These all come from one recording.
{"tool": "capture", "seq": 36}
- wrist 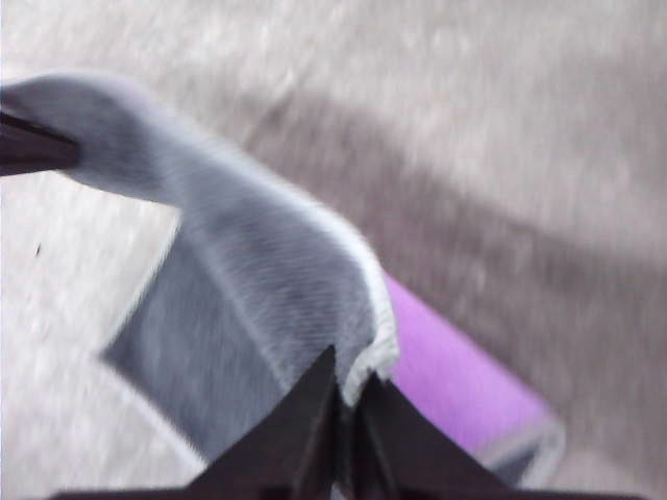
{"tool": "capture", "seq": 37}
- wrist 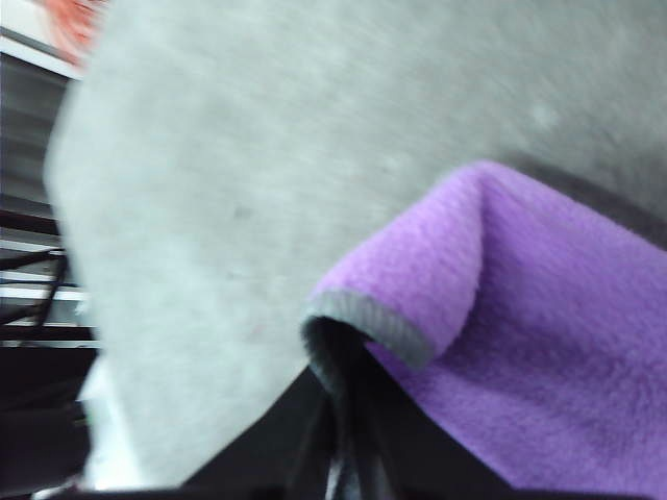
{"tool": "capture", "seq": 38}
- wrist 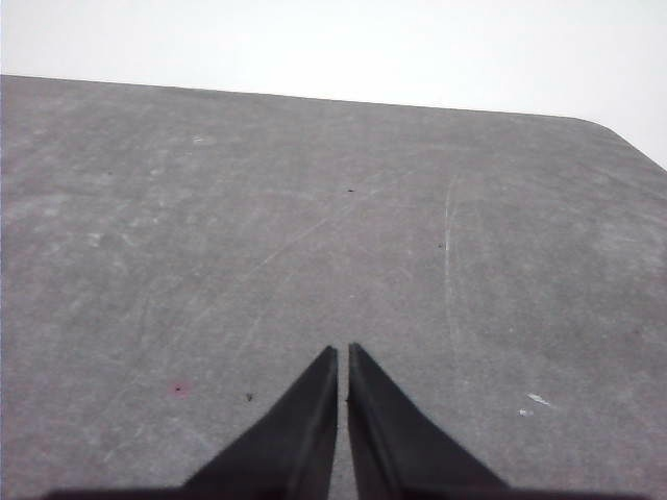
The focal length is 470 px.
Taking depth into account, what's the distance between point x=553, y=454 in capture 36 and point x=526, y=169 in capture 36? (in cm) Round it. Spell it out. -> Eleven centimetres.
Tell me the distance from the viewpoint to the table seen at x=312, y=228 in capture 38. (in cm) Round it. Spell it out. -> Thirty-nine centimetres.
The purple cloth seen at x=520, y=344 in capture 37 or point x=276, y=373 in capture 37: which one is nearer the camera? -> The purple cloth seen at x=520, y=344 in capture 37.
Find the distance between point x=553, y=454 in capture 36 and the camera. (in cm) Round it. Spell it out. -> Sixteen centimetres.
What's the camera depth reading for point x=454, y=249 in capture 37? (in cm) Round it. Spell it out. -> Eleven centimetres.
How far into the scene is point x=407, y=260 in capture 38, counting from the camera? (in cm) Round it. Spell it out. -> Thirty-seven centimetres.
